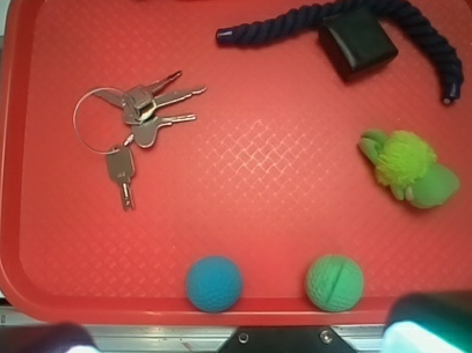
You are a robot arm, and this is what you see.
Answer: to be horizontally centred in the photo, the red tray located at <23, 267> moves right.
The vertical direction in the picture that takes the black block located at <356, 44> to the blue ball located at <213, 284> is down.
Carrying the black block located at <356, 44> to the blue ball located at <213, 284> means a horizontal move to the left in the frame.
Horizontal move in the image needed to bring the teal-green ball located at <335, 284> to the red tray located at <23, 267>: left.
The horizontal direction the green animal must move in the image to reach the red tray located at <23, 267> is left.
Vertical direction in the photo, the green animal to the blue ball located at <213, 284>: down.
